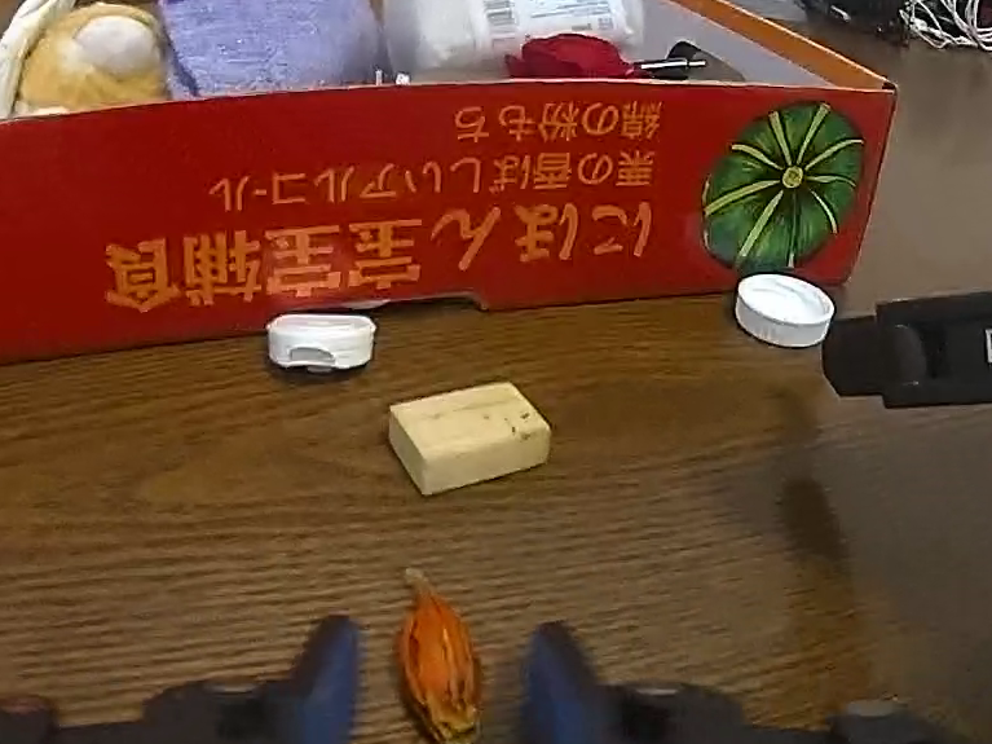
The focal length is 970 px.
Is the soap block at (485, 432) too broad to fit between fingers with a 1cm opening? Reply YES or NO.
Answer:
YES
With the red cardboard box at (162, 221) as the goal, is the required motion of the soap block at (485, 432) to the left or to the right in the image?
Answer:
left
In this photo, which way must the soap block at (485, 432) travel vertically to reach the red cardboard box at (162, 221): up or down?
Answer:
up
